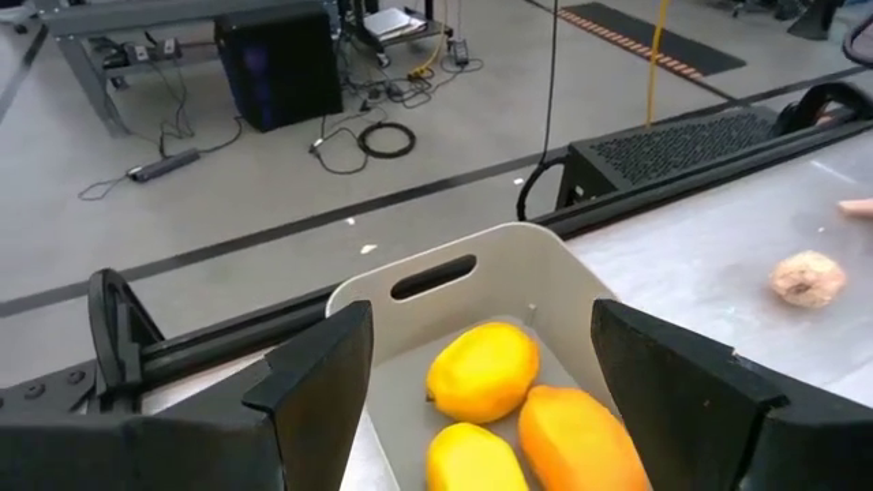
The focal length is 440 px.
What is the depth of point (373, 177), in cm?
194.0
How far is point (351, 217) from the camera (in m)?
1.749
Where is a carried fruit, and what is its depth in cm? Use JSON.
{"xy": [486, 366], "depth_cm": 24.3}
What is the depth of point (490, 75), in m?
2.704
